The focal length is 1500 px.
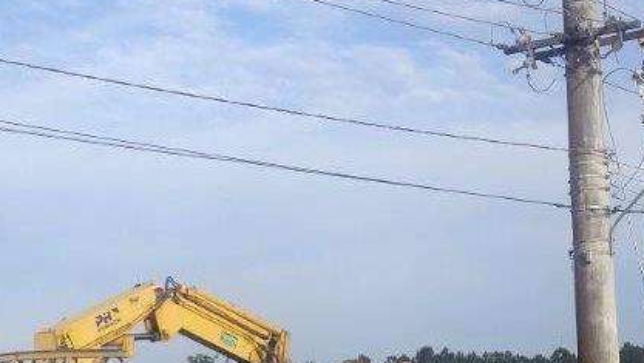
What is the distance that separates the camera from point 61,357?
15.5 metres

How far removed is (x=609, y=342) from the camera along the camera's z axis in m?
21.6

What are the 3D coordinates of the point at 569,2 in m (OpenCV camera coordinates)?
(3.78, -2.73, 23.26)

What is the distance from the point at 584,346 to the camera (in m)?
21.8

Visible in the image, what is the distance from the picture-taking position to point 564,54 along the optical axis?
75.2 ft

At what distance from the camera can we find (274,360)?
18.4 meters

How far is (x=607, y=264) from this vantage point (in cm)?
2190

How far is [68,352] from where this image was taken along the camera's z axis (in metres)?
15.5

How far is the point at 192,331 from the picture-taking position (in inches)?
702

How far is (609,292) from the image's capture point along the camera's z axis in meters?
21.8
